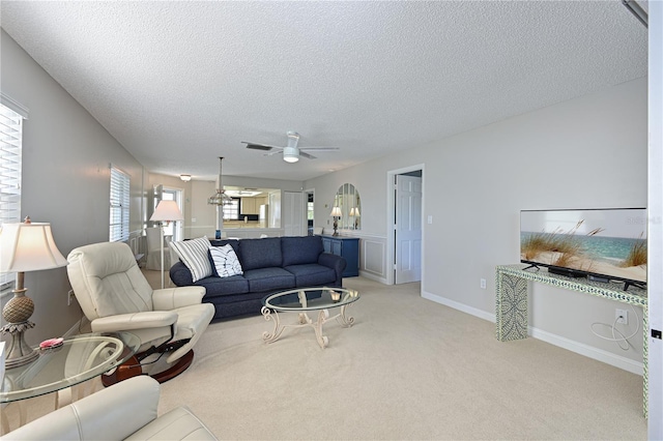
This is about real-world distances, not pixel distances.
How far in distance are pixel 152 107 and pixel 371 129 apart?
2.50 m

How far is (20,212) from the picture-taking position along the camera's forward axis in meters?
2.02

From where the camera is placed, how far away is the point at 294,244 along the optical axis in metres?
4.67

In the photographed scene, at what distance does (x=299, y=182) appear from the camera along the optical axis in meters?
8.96

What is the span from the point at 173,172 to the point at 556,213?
26.0ft

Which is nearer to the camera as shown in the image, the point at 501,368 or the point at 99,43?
the point at 99,43

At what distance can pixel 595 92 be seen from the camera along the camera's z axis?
2.59 meters

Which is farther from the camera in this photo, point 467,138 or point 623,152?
point 467,138

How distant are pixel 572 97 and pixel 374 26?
2.26m

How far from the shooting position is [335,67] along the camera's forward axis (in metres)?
2.20

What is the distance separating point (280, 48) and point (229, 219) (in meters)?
9.06

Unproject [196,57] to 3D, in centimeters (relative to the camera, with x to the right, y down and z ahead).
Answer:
(-98, -118, 208)

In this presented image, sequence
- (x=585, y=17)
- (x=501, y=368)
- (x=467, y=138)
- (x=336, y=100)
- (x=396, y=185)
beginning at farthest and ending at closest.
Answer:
(x=396, y=185)
(x=467, y=138)
(x=336, y=100)
(x=501, y=368)
(x=585, y=17)

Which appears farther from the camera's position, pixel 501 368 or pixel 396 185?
pixel 396 185

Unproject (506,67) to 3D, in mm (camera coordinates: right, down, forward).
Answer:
(1331, -1165, 2191)

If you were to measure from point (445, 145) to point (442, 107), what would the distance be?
120 cm

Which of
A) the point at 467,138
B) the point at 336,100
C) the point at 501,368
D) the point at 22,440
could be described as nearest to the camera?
the point at 22,440

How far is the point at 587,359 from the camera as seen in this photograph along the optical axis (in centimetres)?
253

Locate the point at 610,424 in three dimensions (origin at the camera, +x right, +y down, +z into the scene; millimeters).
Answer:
(1679, 1231, 1729)

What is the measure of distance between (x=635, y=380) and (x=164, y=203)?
494cm

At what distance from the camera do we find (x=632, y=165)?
2.37 metres

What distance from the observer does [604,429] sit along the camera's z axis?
1694 millimetres

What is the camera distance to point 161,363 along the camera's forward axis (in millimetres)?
2357
